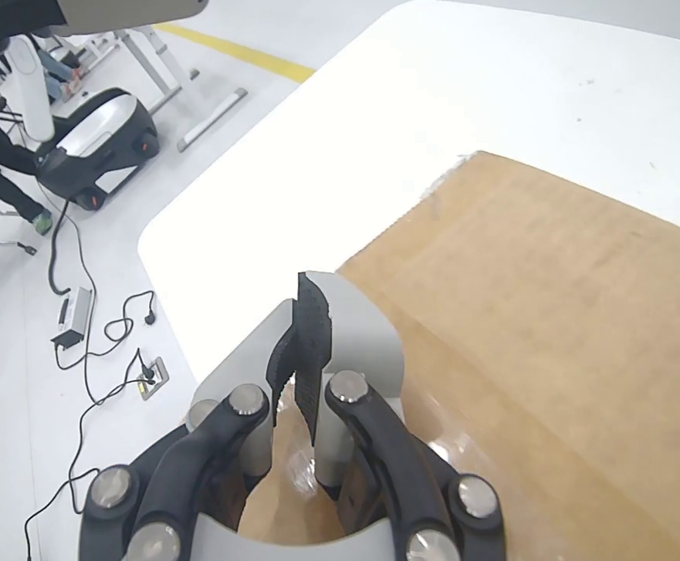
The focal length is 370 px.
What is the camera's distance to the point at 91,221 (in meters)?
1.890

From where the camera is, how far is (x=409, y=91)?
47.8 cm

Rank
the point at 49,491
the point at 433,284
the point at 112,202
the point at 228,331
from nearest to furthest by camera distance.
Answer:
the point at 433,284 → the point at 228,331 → the point at 49,491 → the point at 112,202

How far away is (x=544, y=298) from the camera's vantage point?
0.396ft

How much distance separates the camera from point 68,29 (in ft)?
0.356

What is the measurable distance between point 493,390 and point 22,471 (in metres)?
1.746

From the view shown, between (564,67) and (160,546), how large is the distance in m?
0.504

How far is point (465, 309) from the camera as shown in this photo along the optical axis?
0.415ft

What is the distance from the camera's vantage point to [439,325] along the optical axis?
0.414 feet

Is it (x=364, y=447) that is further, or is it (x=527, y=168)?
(x=527, y=168)

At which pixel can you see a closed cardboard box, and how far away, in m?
[554,309], 0.117 m

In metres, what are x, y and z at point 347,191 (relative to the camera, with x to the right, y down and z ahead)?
(0.005, -0.101, 0.432)

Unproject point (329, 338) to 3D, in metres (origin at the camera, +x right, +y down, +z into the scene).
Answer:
(-0.004, 0.015, 0.095)

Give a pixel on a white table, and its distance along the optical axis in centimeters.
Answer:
[517,61], 42.8 centimeters

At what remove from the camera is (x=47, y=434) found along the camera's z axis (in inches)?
47.93

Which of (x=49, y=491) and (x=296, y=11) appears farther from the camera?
(x=296, y=11)

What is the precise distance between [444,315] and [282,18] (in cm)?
275.7

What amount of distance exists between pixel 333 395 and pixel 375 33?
0.637 metres

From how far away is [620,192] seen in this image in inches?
12.16
